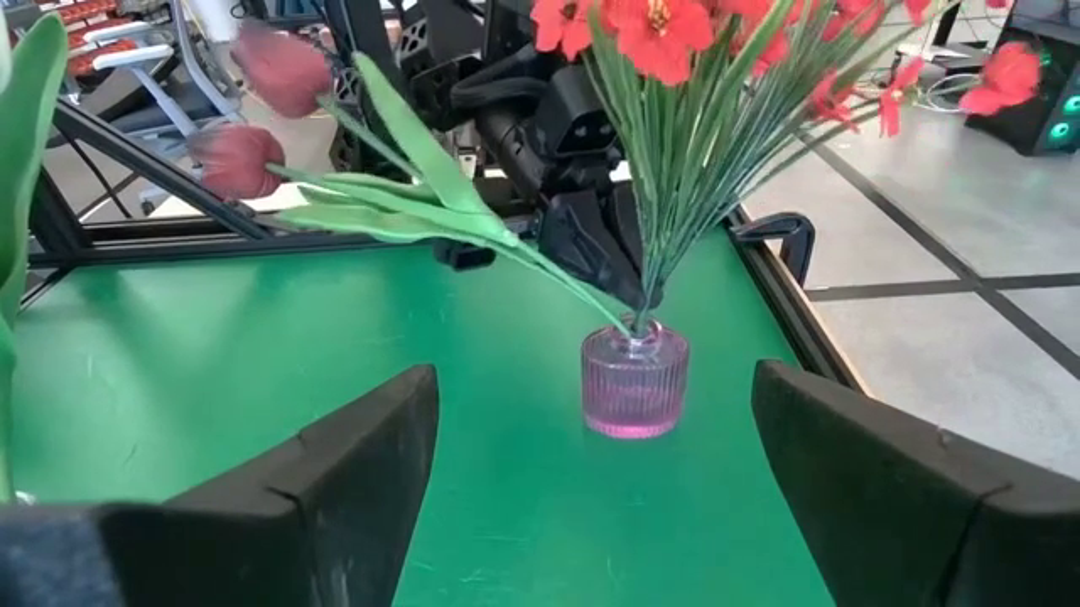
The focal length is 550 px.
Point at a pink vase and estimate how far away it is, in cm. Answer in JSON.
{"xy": [637, 380], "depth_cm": 34.2}
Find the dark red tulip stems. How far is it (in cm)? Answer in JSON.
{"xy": [365, 199], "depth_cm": 28.8}
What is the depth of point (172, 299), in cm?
54.7
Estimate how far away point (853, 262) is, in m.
2.041
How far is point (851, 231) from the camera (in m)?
2.213
